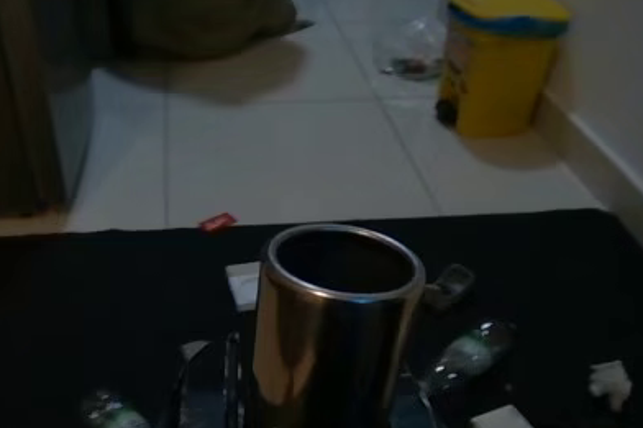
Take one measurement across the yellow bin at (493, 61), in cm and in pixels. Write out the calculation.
True span: about 18.8 cm
Edge pixels: (445, 56), (548, 68)
Span in the image = sqrt((548 - 445)^2 + (68 - 56)^2) = 104 px
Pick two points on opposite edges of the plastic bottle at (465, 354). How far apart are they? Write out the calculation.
True span: about 5.2 cm
Edge pixels: (455, 339), (478, 375)
Span in the image = sqrt((478 - 455)^2 + (375 - 339)^2) = 43 px
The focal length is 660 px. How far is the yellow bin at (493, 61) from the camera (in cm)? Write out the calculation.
Depth = focal length * true span / span in the image = 660 * 18.8 / 104 = 119.3 cm
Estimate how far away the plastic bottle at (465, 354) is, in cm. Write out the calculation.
Depth = focal length * true span / span in the image = 660 * 5.2 / 43 = 79.8 cm
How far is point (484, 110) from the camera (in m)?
1.27
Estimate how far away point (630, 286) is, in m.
0.96
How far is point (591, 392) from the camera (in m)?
0.81
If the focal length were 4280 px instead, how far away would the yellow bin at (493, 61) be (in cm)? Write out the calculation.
Depth = focal length * true span / span in the image = 4280 * 18.8 / 104 = 773.7 cm
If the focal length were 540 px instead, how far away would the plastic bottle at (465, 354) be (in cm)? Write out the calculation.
Depth = focal length * true span / span in the image = 540 * 5.2 / 43 = 65.3 cm
